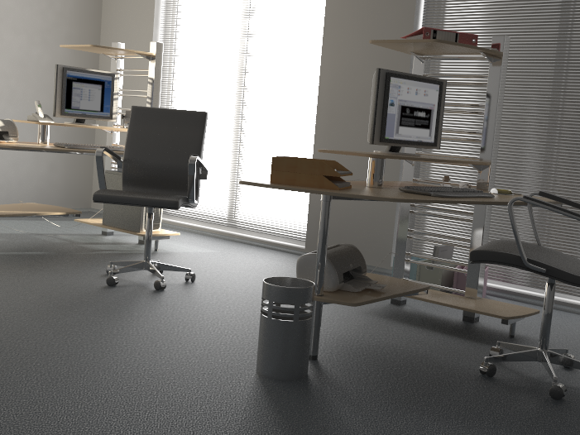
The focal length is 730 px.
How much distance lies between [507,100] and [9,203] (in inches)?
181

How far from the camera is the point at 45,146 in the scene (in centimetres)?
491

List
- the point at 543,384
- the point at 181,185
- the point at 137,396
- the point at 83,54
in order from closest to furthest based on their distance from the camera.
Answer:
1. the point at 137,396
2. the point at 543,384
3. the point at 181,185
4. the point at 83,54

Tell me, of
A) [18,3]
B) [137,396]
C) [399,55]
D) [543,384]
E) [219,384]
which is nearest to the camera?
[137,396]

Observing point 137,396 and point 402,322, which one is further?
point 402,322

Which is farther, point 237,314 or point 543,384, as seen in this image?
point 237,314

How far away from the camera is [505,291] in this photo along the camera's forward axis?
479 centimetres

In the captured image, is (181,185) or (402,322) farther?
(181,185)

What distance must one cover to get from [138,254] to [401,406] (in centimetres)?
308

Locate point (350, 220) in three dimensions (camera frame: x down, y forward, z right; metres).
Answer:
(0.02, 5.56, 0.46)

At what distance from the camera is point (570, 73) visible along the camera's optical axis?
454cm

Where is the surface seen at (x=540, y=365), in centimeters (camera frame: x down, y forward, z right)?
(67, 332, 114)

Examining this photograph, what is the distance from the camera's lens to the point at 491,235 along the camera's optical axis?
4918mm

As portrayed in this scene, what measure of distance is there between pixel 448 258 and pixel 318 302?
1.97 meters

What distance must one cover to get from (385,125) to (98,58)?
461 cm

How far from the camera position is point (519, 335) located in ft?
12.6

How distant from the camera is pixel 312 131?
19.1ft

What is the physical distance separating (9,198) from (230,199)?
2.13m

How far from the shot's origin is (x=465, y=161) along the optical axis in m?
3.74

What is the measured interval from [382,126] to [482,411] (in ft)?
5.01

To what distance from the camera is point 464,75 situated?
13.2 ft

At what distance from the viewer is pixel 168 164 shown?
4544 mm

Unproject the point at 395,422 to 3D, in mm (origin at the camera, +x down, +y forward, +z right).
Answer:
(702, 2514, 363)
